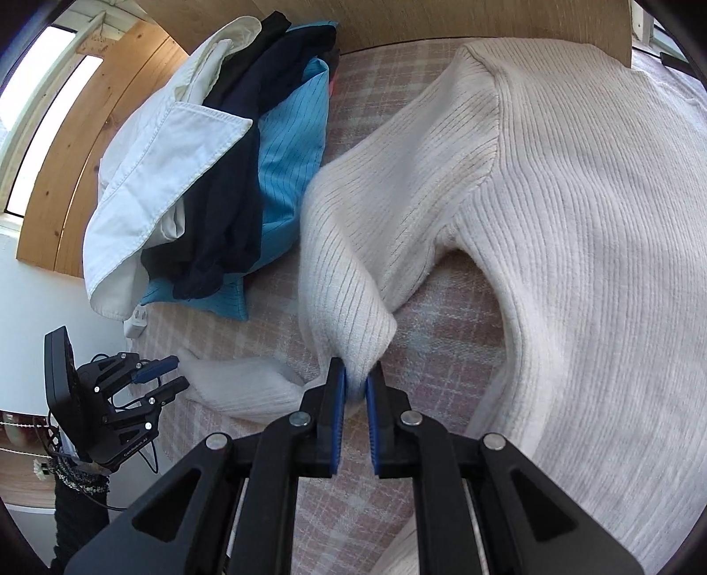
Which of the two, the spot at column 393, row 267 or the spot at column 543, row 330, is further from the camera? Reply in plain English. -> I'd go with the spot at column 393, row 267.
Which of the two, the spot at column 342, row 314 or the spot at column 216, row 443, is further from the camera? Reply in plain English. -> I'd go with the spot at column 342, row 314.
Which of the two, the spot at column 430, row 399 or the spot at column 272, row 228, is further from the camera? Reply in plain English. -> I'd go with the spot at column 272, row 228.
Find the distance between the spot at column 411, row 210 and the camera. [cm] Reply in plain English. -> Roughly 13.6 centimeters from the viewpoint.
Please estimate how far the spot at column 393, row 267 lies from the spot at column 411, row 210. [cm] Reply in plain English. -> I'd say 3.2 centimeters.
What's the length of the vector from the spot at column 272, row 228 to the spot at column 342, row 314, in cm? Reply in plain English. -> Around 8.1 centimeters, point to point.
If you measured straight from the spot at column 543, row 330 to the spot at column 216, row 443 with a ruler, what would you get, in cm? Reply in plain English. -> Around 13.0 centimeters.
